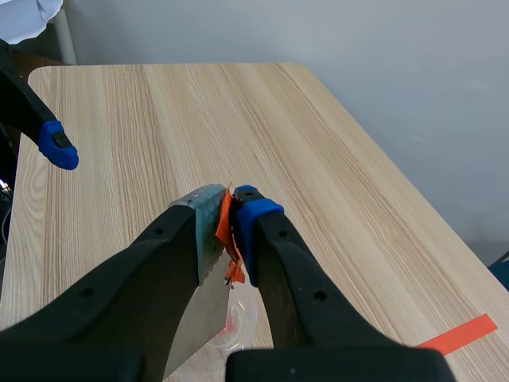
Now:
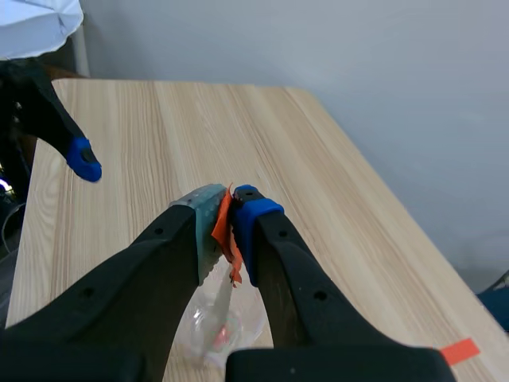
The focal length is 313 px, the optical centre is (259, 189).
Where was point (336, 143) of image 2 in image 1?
[337, 119]
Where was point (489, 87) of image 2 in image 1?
[498, 50]
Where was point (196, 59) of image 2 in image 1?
[186, 39]
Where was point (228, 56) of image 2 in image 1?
[219, 34]
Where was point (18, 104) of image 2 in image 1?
out of view
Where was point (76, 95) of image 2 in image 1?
[60, 83]
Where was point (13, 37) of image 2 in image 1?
out of view
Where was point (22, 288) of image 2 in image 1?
[13, 288]
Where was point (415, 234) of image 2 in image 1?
[424, 209]
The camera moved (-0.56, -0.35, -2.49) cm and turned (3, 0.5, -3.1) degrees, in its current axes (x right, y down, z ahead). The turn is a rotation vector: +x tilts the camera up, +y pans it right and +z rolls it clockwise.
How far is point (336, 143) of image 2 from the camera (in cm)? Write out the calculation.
Same point in image 1: (337, 119)
Lens distortion: small
With the camera's turn undone = (337, 119) rotated by (-3, -0.5, 3.1) degrees = (337, 140)
Parallax in y = 140 − 143 = -3 px, too small to triangulate
Depth by eye ≈ 67.6 cm
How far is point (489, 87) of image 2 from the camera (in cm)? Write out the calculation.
Same point in image 1: (498, 50)
Lens distortion: small
With the camera's turn undone = (498, 50) rotated by (-3, -0.5, 3.1) degrees = (495, 83)
Parallax in x = 495 − 489 = 6 px, too small to triangulate
Depth by eye ≈ 71.3 cm
